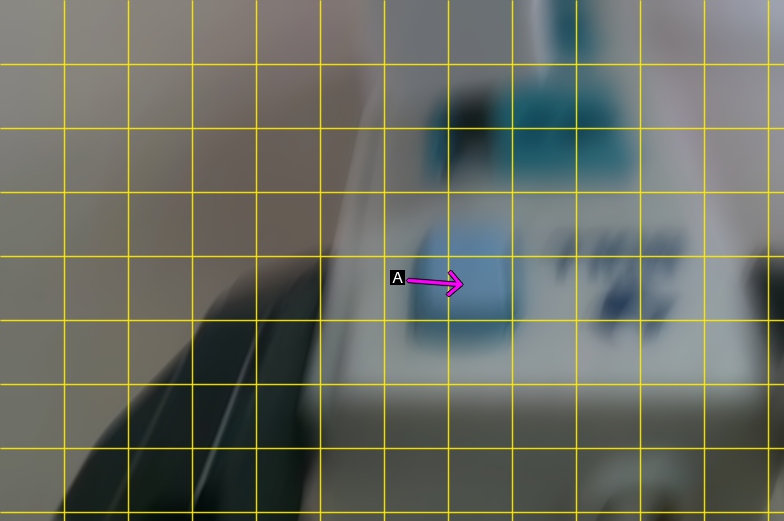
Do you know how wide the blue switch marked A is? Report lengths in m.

0.012m.

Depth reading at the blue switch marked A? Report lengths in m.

0.093m.

